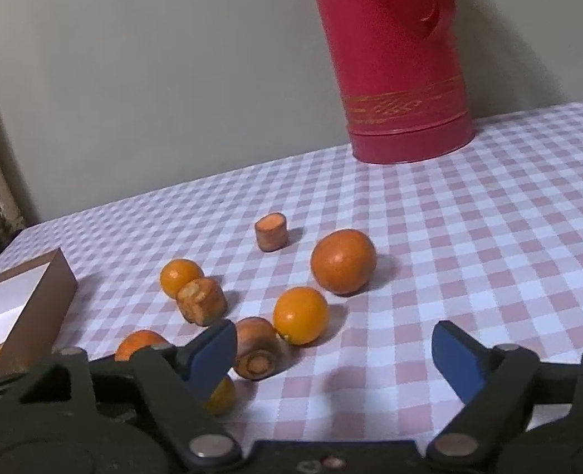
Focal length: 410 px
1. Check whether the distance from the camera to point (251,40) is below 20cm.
no
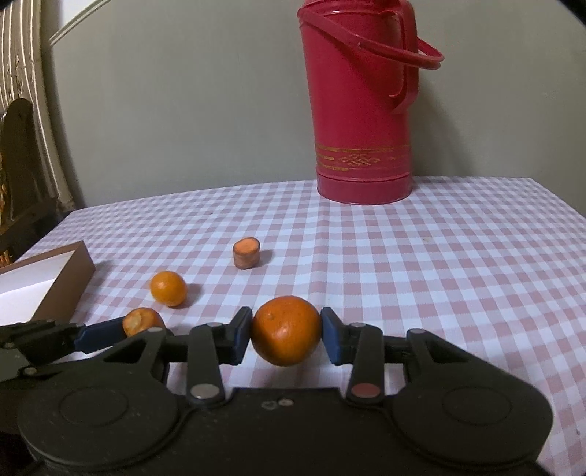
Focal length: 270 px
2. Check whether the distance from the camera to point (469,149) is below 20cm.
no
